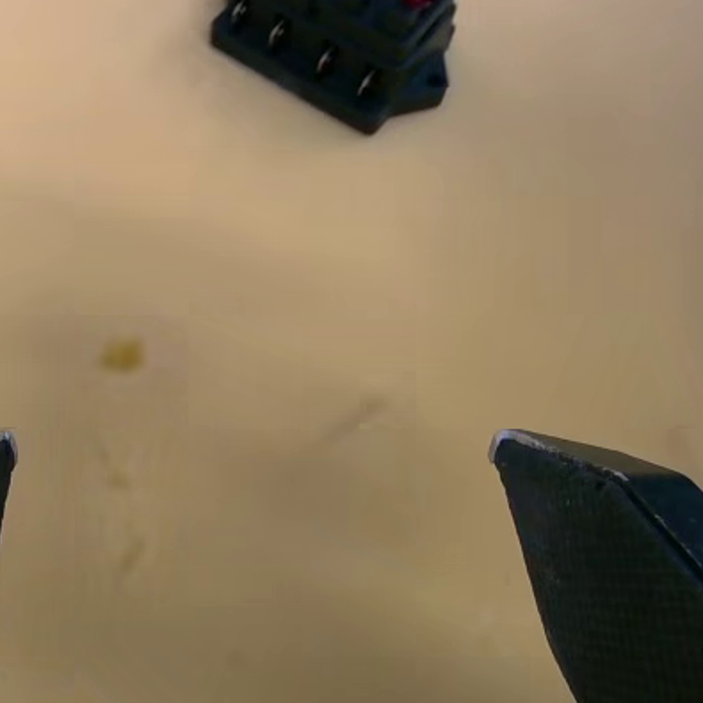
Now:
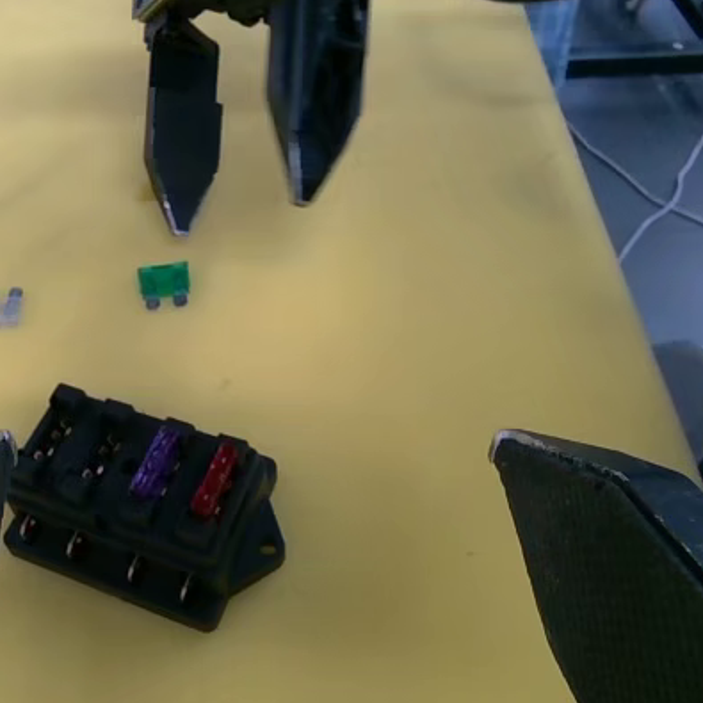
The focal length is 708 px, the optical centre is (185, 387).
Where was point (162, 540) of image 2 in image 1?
[365, 25]
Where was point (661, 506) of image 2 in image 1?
on the gripper
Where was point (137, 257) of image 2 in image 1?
out of view
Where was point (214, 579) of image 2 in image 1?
[397, 73]
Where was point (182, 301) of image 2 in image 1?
out of view
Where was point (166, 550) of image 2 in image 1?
[365, 37]
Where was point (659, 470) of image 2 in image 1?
on the gripper
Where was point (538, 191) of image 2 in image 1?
out of view
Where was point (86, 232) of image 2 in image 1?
out of view
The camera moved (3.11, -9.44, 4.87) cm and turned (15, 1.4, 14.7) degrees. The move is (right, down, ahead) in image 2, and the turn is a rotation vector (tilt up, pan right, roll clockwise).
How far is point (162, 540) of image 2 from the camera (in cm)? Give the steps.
Match in image 1: (365, 25)
Lens distortion: small
With the camera's turn undone = (365, 25) rotated by (-15, -1.4, -14.7) degrees = (265, 208)
Shift in y = 208 - 540 = -332 px
Pixels from centre = 208 - 387 = -179 px
Depth = (focal length * move down - pixels from centre * move ahead) / shift = (708 * (-9.44) - (-179) * 4.87) / (-332) = (-6683.52 - (-871.73)) / (-332) = -5811.79 / (-332) = 17.5 cm
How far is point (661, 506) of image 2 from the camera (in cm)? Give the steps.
Match in image 1: it moves with the camera, so can't triangulate
Estimated depth ≈ 7.1 cm
